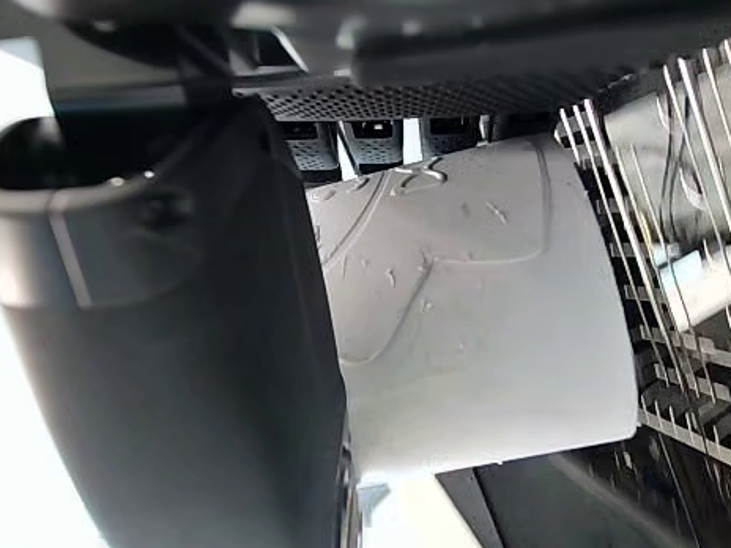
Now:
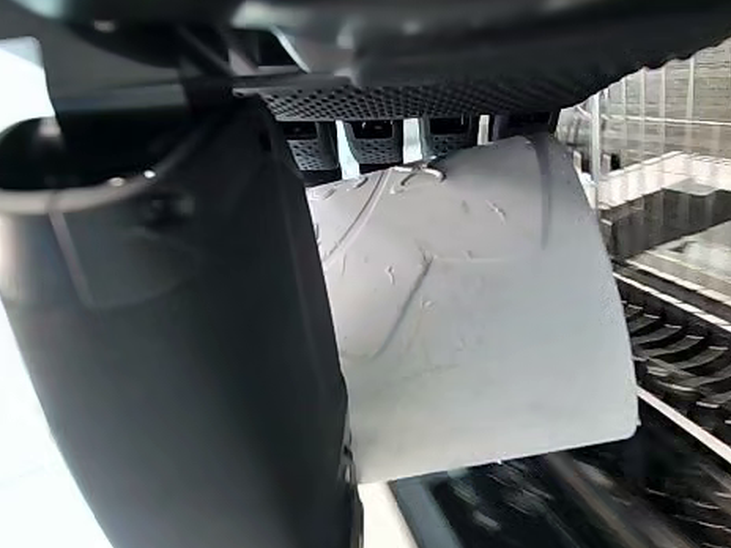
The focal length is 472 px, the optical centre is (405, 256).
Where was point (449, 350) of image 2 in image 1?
moved
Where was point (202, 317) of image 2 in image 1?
on the gripper
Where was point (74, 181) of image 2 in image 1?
on the gripper
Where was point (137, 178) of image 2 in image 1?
on the gripper
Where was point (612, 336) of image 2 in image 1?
moved
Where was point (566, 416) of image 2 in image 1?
moved
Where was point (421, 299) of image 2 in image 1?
moved
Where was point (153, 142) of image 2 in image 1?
on the gripper
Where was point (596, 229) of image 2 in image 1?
moved
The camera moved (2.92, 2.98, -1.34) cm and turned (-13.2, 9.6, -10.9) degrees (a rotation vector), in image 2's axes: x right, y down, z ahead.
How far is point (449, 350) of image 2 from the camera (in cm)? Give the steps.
In image 1: it moved, so can't triangulate
Depth by eye: about 8.0 cm
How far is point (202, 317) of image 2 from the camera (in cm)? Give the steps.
In image 1: it moves with the camera, so can't triangulate
Depth by eye: about 4.4 cm
